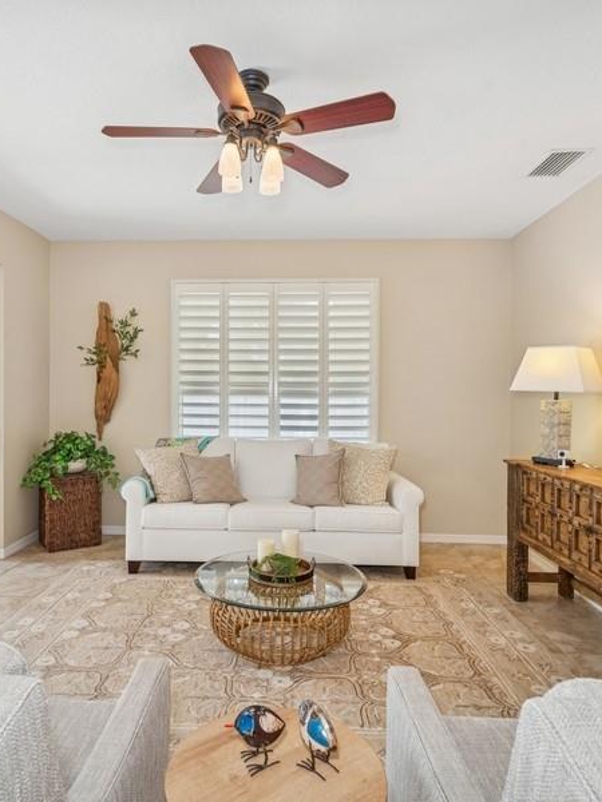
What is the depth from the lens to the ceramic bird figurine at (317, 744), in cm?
107.2
